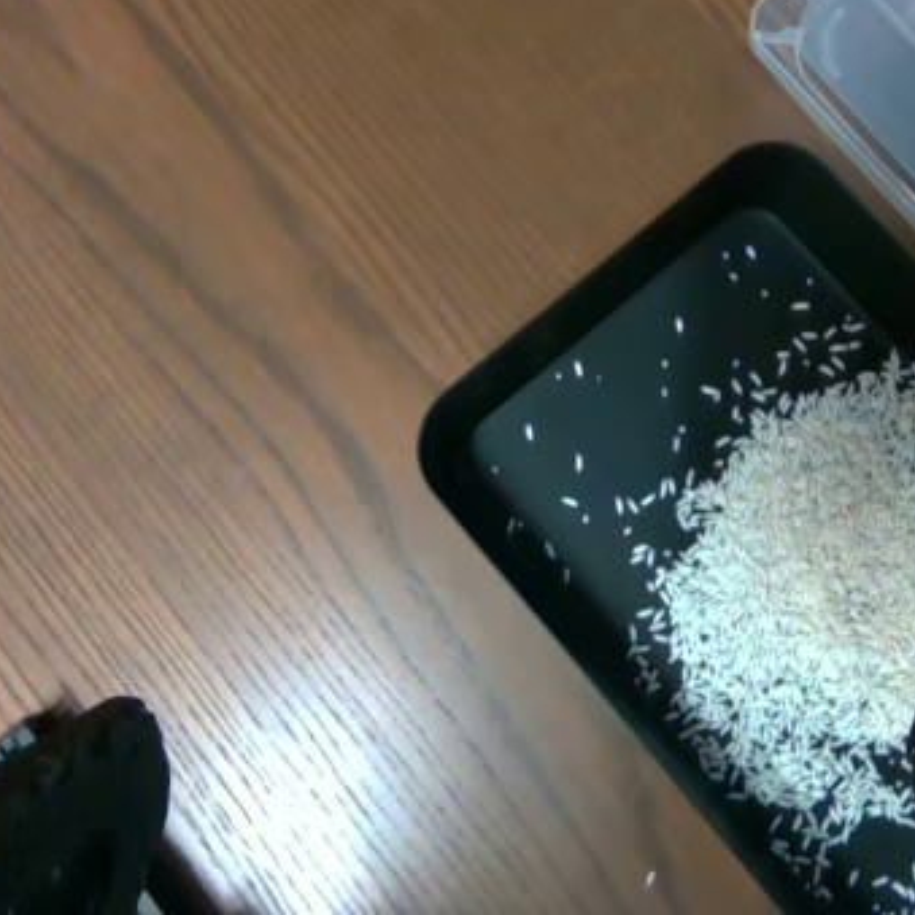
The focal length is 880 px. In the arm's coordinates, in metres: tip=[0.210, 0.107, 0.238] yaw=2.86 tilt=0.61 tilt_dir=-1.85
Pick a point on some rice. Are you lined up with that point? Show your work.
Rice: at (865, 578)
Spot straight below the gripper: (530, 613)
Error right in the picture: about 0.128 m
Error up in the picture: about 0.013 m
Picture right, in the arm's axes = (cos(yaw), sin(yaw)) = (cos(2.86), sin(2.86)) = (-0.961, 0.278)
Picture up, in the arm's axes = (-sin(yaw), cos(yaw)) = (-0.278, -0.961)
Move = error right * picture right + error up * picture up = 0.128 * (-0.961, 0.278) + 0.013 * (-0.278, -0.961) = (-0.127, 0.023) m
Target = tip + move = (0.210, 0.107) + (-0.127, 0.023) = (0.083, 0.130) m
Distance to move = sqrt((-0.127)^2 + 0.023^2) = 0.129 m
Lined up (within 0.02 m)? 0.129 >= 0.02, so no
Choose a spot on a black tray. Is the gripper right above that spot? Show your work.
Black tray: at (503, 444)
Spot straight below the gripper: (530, 613)
Error right in the picture: about -0.012 m
Error up in the picture: about 0.065 m
Picture right, in the arm's axes = (cos(yaw), sin(yaw)) = (cos(2.86), sin(2.86)) = (-0.961, 0.278)
Picture up, in the arm's axes = (-sin(yaw), cos(yaw)) = (-0.278, -0.961)
Move = error right * picture right + error up * picture up = -0.012 * (-0.961, 0.278) + 0.065 * (-0.278, -0.961) = (-0.007, -0.066) m
Target = tip + move = (0.210, 0.107) + (-0.007, -0.066) = (0.203, 0.041) m
Distance to move = sqrt((-0.007)^2 + (-0.066)^2) = 0.066 m
Lined up (within 0.02 m)? 0.066 >= 0.02, so no
